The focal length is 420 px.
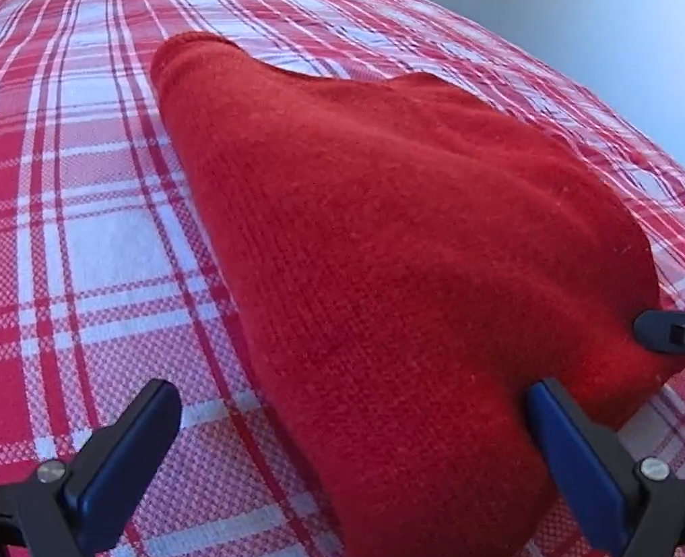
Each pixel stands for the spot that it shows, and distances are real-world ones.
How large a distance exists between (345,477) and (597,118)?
24.62 inches

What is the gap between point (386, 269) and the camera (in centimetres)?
10.6

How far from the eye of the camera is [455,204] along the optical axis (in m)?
0.129

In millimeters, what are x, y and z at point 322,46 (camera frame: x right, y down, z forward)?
(-22, -243, 384)

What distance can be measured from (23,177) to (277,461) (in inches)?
7.64

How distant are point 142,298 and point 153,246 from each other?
0.028 metres

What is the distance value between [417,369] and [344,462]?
2.8 centimetres

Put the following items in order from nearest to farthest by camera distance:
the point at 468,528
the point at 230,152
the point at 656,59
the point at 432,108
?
1. the point at 468,528
2. the point at 230,152
3. the point at 432,108
4. the point at 656,59

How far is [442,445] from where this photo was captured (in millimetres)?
87

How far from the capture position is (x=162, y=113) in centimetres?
18.4

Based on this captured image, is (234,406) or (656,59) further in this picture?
(656,59)

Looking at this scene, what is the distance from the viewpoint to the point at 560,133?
37.1cm

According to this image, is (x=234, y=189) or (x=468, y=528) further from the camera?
(x=234, y=189)

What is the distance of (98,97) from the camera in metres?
0.231

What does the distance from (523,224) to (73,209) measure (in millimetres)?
195

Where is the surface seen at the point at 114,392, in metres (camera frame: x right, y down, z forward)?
(-0.075, 0.038, 0.117)

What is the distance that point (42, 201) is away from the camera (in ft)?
0.528

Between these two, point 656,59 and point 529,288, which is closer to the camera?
point 529,288

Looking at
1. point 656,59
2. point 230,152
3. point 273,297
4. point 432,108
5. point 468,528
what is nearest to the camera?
point 468,528

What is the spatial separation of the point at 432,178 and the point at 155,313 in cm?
11.1

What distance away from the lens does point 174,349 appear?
0.135m

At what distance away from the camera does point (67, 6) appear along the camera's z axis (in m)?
0.417

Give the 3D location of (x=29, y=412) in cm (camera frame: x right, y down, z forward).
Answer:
(-10.3, 4.5, 10.2)
